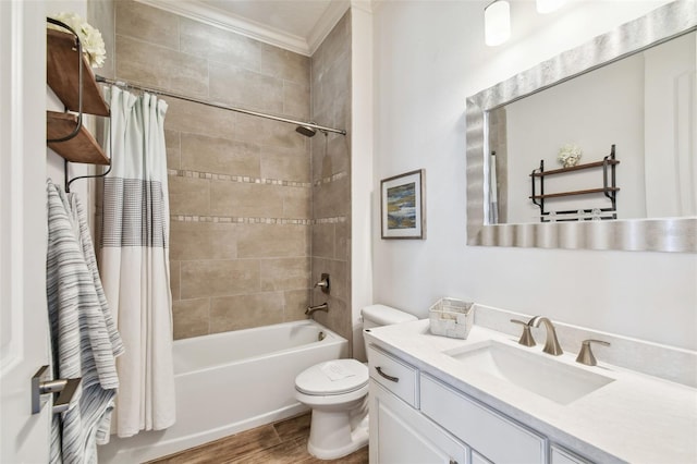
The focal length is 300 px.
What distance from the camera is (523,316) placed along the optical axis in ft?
4.00

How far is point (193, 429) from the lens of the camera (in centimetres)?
174

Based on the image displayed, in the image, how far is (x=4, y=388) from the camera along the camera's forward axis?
45 cm

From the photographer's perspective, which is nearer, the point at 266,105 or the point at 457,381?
the point at 457,381

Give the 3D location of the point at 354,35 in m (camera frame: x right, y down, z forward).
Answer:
(0.04, -1.46, 2.19)

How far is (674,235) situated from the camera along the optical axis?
849mm

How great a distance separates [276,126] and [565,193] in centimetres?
223

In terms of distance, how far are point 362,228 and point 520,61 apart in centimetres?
133

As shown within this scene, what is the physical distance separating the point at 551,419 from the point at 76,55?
1.62 metres

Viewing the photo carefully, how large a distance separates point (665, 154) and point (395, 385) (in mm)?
1162

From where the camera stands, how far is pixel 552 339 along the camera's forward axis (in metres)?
1.05

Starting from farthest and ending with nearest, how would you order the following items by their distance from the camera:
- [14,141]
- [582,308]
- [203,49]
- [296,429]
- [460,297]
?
1. [203,49]
2. [296,429]
3. [460,297]
4. [582,308]
5. [14,141]

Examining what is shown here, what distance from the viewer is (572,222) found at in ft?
3.54

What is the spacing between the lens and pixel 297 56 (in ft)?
9.02

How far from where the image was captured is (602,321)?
100 cm

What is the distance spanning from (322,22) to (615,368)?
284cm

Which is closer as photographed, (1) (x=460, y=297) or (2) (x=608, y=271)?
(2) (x=608, y=271)

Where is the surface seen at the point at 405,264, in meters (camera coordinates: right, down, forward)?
(0.37, 0.21, 1.90)

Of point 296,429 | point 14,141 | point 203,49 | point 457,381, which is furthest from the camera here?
point 203,49

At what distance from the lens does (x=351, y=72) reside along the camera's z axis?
86.4 inches

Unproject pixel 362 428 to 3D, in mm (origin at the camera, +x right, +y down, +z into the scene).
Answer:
(82, 1187, 1783)

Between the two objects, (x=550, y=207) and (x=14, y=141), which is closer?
(x=14, y=141)

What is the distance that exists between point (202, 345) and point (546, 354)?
2.23 m
